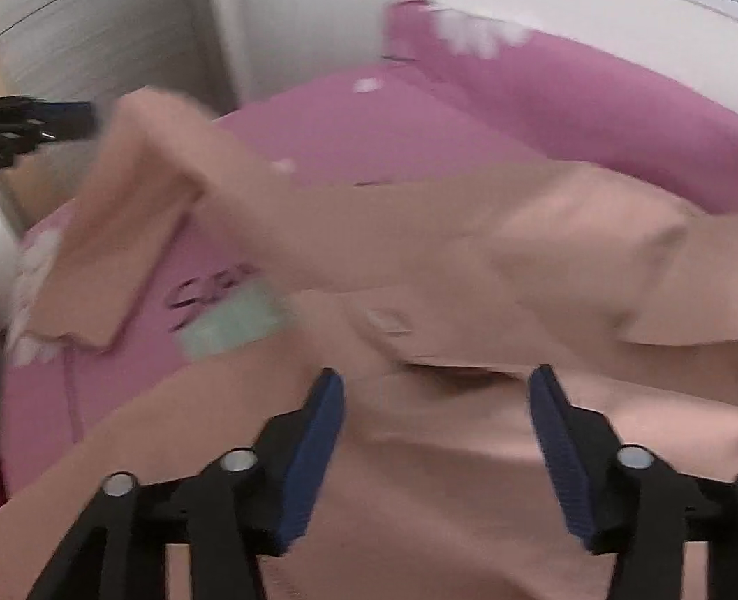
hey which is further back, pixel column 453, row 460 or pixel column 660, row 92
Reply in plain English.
Of pixel column 453, row 460 and pixel column 660, row 92, the camera is farther from pixel column 660, row 92.
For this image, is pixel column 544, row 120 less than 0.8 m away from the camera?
yes
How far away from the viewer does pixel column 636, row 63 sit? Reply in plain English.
The depth of pixel column 636, row 63 is 0.291 m.
